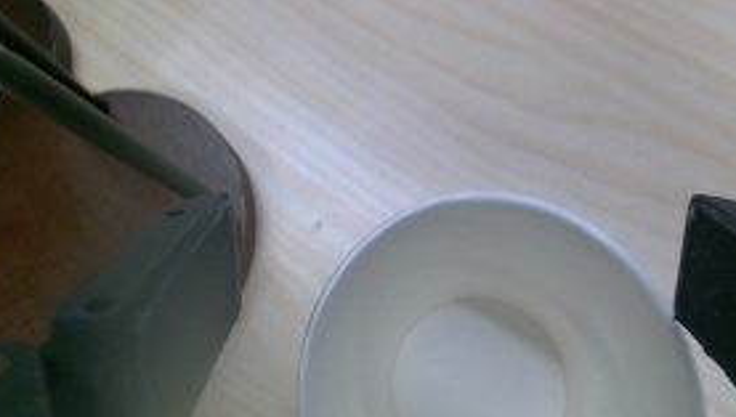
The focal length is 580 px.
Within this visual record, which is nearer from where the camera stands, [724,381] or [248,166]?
[724,381]

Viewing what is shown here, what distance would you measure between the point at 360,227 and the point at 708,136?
0.12 meters

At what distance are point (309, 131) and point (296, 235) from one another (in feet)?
0.13

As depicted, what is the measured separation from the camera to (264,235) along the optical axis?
20.1 cm

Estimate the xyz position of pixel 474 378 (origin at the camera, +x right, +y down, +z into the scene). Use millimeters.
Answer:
(33, 52, 177)

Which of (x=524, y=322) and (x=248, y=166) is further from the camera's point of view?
(x=248, y=166)

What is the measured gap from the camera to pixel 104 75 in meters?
0.23

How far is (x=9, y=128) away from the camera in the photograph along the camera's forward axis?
216 millimetres

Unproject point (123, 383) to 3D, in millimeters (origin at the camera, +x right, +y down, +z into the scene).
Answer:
(-27, 20, 67)

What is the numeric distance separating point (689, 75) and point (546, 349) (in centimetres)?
10.9

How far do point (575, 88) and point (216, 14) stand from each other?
14.2 centimetres

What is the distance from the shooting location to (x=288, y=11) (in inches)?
8.93

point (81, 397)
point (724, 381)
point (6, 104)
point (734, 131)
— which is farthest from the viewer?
point (6, 104)

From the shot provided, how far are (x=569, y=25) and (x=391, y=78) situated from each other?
0.225 feet

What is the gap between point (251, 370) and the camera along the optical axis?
18.9 centimetres

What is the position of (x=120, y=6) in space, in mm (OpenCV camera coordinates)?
(-101, -83, 240)

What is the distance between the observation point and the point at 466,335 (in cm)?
18.1

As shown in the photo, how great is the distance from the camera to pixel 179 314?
77mm

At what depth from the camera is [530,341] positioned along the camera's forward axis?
0.579 feet

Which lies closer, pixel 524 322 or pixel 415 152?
pixel 524 322

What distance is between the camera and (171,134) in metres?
0.20

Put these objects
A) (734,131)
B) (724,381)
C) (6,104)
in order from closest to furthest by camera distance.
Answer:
(724,381)
(734,131)
(6,104)
